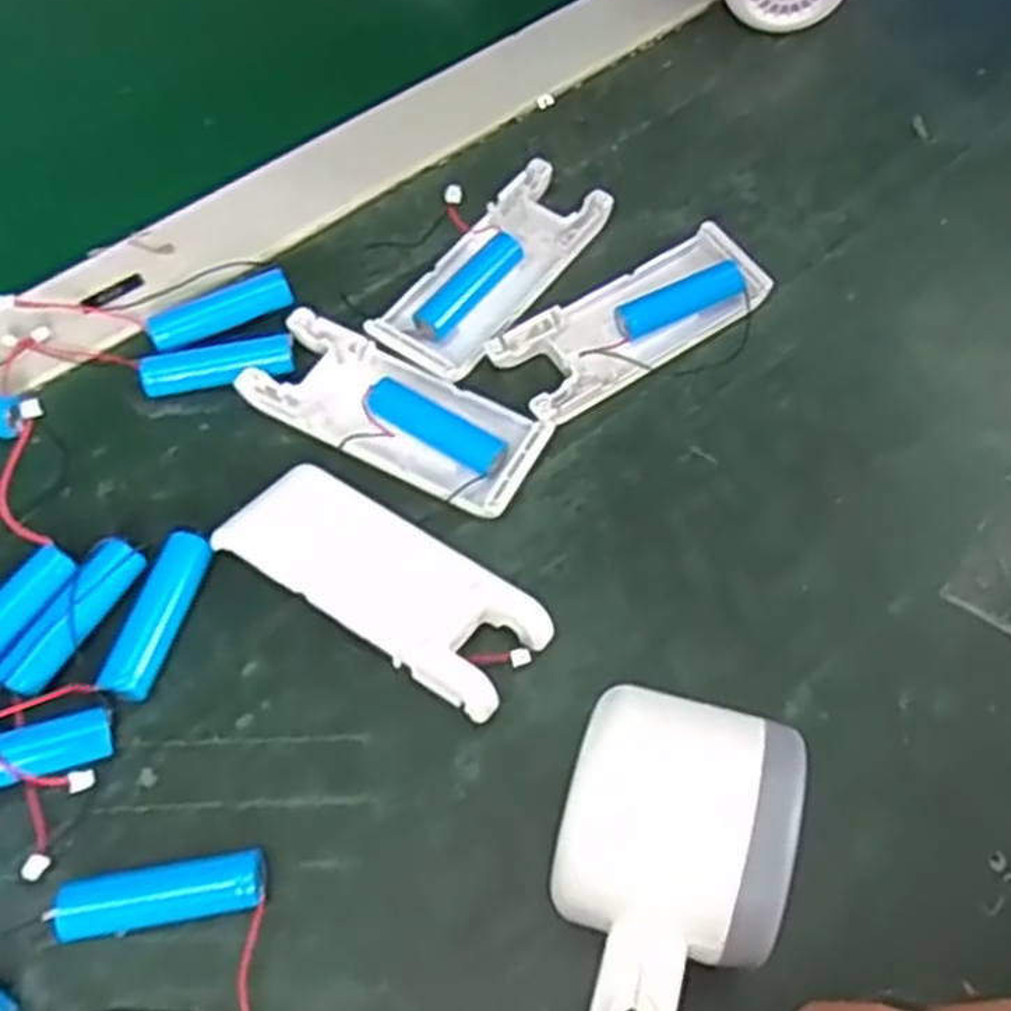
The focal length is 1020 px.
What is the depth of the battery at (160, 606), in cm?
30.9
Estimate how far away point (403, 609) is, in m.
0.309
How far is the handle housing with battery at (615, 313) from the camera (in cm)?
37.8
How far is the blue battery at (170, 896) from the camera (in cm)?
26.9
